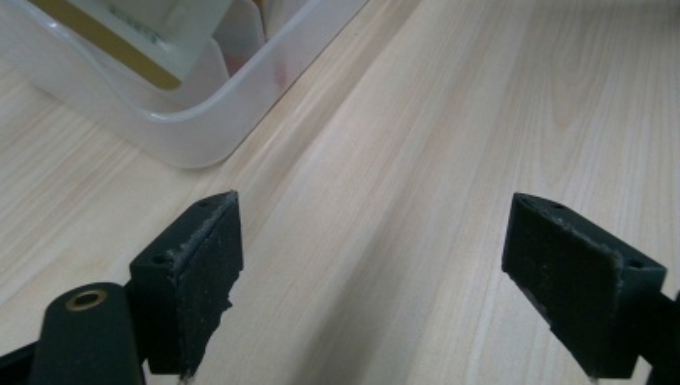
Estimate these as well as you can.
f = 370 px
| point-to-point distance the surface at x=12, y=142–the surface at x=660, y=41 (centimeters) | 40.1 |
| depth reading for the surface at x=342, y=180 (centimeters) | 18.2 |
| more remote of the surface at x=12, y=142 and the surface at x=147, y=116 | surface at x=12, y=142 |
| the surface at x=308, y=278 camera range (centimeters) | 15.9 |
